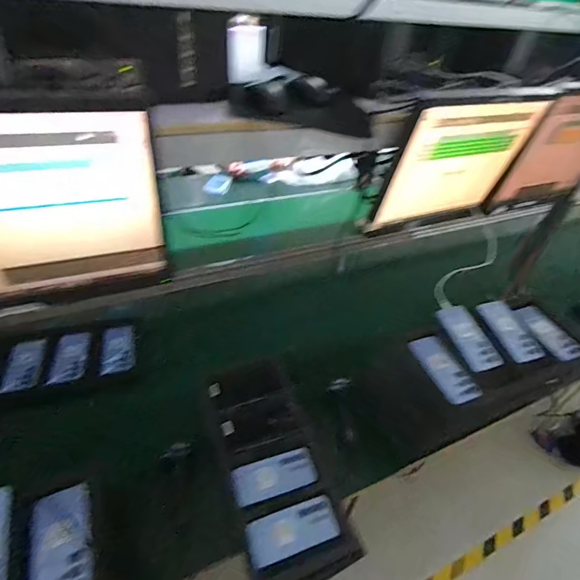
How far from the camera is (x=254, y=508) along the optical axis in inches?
28.68

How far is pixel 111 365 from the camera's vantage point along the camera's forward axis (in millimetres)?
986

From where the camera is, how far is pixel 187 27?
1.872ft

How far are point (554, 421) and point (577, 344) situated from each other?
1.094 m

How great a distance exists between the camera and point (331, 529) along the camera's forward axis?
0.708 meters

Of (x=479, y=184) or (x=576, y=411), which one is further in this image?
(x=576, y=411)

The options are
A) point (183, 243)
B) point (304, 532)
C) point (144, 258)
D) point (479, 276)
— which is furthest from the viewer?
point (183, 243)

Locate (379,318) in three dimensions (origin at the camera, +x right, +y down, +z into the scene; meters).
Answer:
(0.248, 0.078, 1.012)

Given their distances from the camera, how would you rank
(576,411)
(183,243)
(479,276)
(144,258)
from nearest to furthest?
(144,258)
(479,276)
(183,243)
(576,411)

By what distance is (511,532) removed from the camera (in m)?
1.384

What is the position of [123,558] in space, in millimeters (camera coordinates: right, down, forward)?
(-321, 518, 703)

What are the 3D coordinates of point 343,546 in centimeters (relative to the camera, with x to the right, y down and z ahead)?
(10.1, 48.1, 68.4)

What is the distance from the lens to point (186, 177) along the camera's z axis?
2033 mm

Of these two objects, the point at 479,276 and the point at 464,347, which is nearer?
the point at 464,347

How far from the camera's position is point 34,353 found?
0.967m

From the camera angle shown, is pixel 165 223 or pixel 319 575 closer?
pixel 319 575

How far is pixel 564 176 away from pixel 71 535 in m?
1.366

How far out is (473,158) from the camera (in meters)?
0.821

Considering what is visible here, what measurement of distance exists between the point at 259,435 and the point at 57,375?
0.546 meters

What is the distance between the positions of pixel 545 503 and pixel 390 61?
1.745m

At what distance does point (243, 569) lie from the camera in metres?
0.678

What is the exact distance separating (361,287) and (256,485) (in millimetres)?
610

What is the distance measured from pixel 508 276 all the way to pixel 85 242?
1310mm
